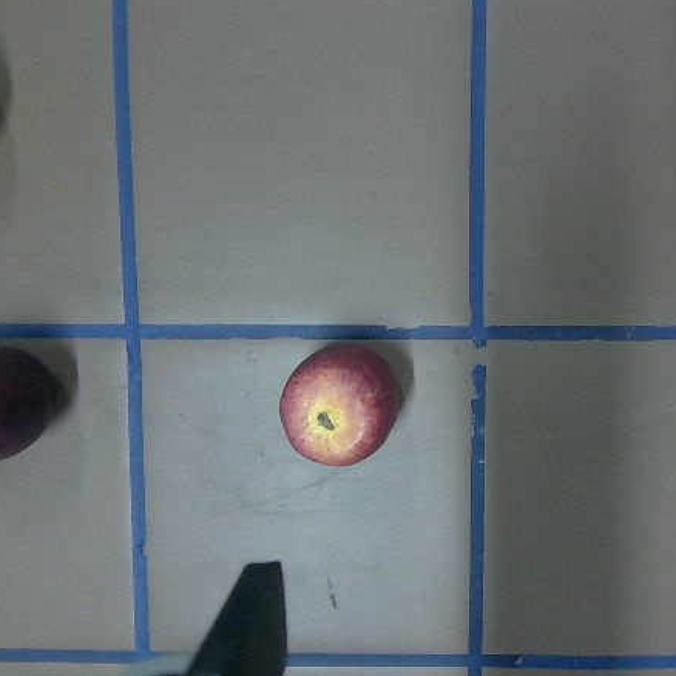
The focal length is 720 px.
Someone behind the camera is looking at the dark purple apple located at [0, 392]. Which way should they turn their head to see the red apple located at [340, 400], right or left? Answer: Right
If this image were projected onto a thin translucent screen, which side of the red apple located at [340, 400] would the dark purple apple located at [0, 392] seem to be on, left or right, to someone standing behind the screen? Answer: Right
